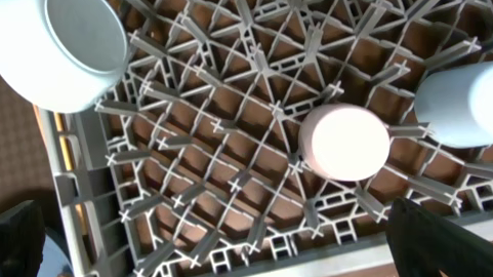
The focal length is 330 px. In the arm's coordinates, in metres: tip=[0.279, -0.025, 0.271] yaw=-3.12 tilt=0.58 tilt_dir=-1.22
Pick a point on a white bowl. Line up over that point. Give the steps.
White bowl: at (53, 34)
Going straight down, the gripper lands at: (272, 166)
Gap right in the picture ≈ -0.147 m
Gap up in the picture ≈ 0.102 m
Picture right, in the arm's axes = (cos(yaw), sin(yaw)) = (cos(-3.12), sin(-3.12)) = (-1.000, -0.022)
Picture up, in the arm's axes = (-sin(yaw), cos(yaw)) = (0.022, -1.000)
Move = gap right × picture right + gap up × picture up = -0.147 × (-1.000, -0.022) + 0.102 × (0.022, -1.000) = (0.149, -0.099) m
Target = tip + move = (0.279, -0.025) + (0.149, -0.099) = (0.428, -0.124) m
Distance to move = √(0.149² + (-0.099)²) = 0.179 m
Lined up before moving (within 0.02 m)? 0.179 ≥ 0.02, so no
